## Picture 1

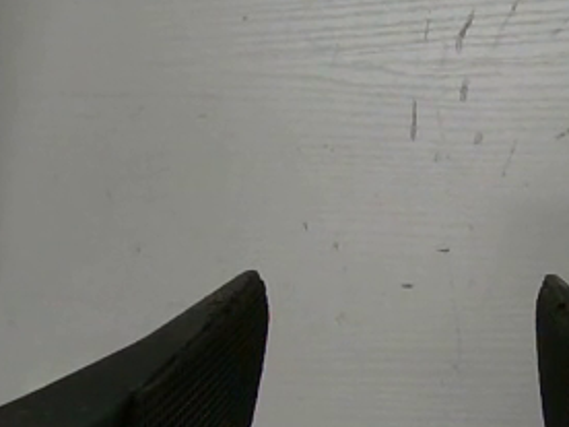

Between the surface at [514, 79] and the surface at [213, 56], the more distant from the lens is the surface at [213, 56].
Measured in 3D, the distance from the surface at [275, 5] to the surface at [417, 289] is 13.9 cm.
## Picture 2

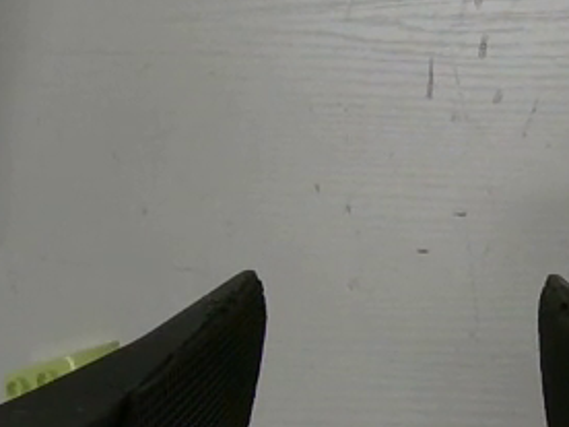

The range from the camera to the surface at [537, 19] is 30.2 cm.
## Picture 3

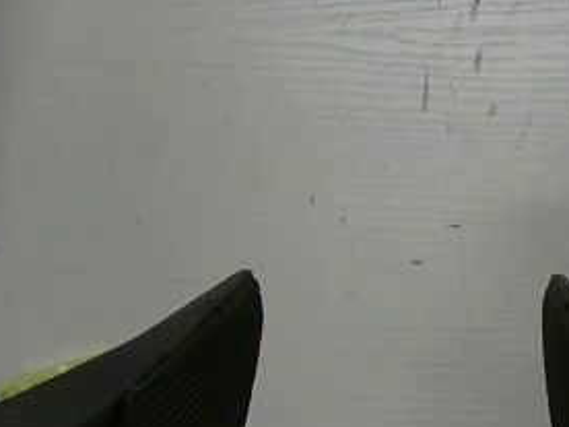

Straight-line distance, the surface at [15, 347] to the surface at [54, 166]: 8.7 cm.
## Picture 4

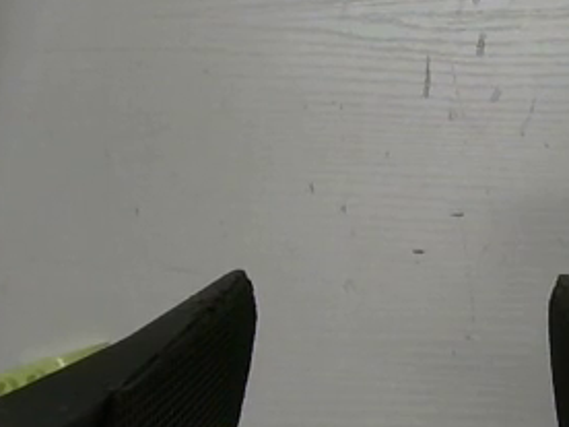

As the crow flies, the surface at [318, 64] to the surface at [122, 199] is 10.7 cm.
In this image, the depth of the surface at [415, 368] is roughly 32.3 cm.
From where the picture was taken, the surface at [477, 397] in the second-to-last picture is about 31.9 cm away.
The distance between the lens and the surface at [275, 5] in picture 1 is 35.9 cm.
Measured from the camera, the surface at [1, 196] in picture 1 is 41.4 cm away.
